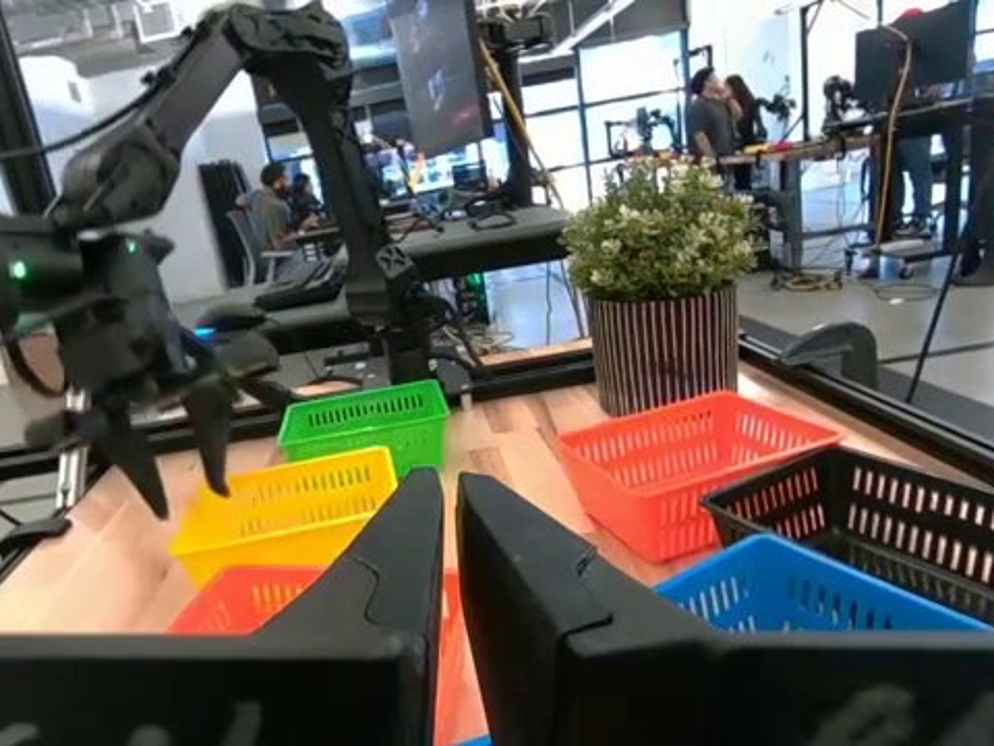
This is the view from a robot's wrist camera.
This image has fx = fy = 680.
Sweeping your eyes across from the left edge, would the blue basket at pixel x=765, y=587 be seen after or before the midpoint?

After

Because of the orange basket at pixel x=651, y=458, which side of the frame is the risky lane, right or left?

Right

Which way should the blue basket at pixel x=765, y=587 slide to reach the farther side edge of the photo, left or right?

Left

